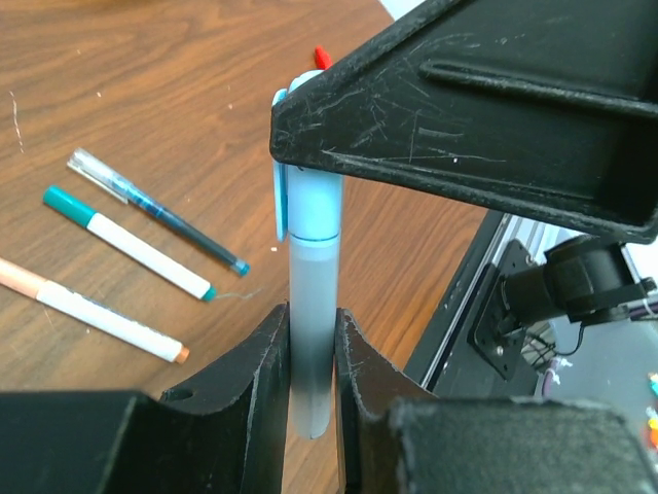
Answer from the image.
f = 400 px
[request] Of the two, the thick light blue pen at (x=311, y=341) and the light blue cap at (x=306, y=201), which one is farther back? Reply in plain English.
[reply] Farther: the thick light blue pen
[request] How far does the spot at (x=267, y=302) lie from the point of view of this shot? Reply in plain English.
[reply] That's 0.315 meters.
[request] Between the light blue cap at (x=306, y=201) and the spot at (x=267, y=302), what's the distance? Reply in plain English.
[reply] That's roughly 0.226 meters.
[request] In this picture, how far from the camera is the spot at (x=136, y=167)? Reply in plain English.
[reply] Somewhere near 0.292 meters.
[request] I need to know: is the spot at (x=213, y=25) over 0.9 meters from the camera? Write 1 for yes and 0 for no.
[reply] 0
